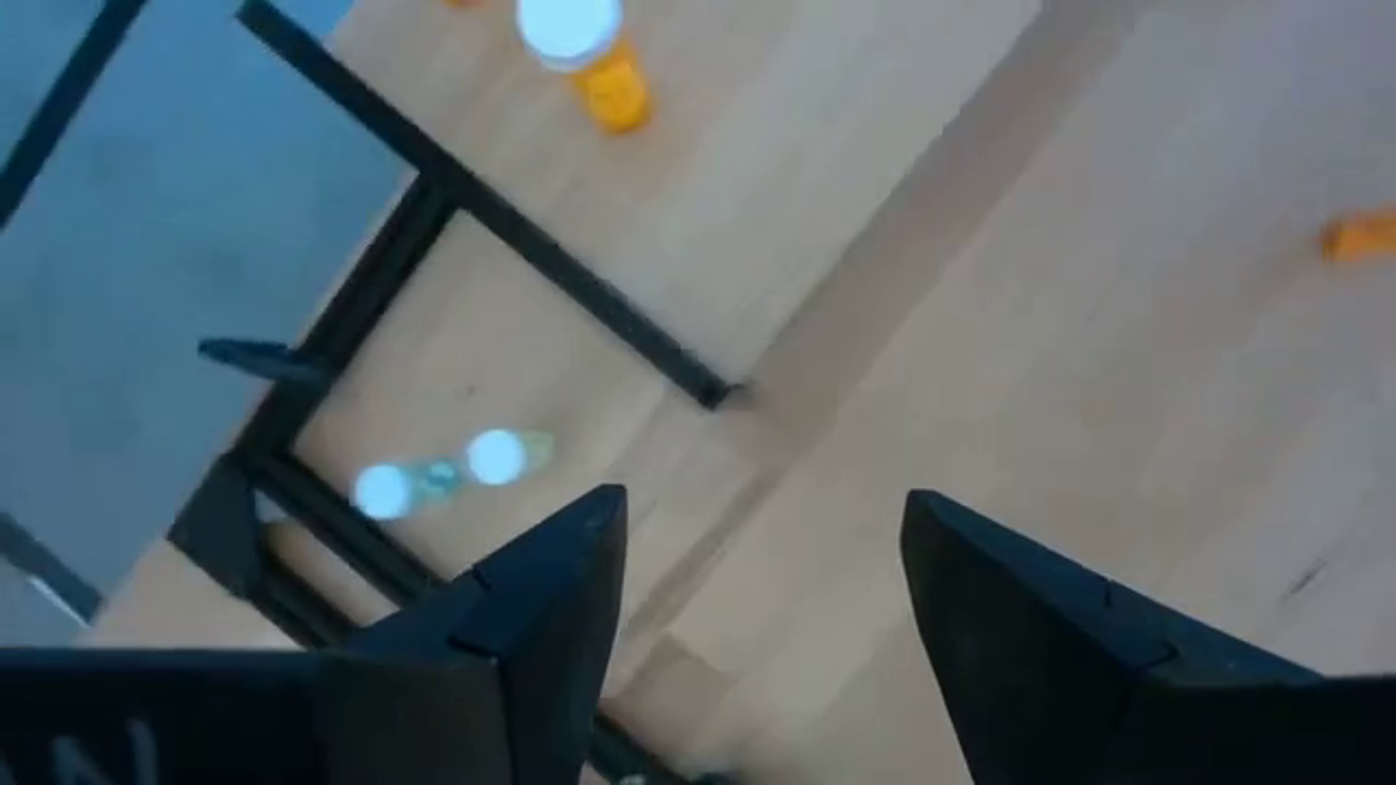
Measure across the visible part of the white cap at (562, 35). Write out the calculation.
Physical size ~ 2.4 cm
Endpoints: (522, 35), (618, 35)
Size in pixels = 618 - 522 = 96 px
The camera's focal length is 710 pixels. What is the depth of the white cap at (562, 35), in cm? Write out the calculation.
Depth = focal length * physical size / size in pixels = 710 * 2.4 / 96 = 17.8 cm
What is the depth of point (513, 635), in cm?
6.2
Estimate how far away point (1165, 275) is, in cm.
35.8
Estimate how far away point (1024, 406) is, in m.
0.368
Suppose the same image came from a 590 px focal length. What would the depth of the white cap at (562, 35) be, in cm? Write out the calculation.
Depth = focal length * physical size / size in pixels = 590 * 2.4 / 96 = 14.8 cm
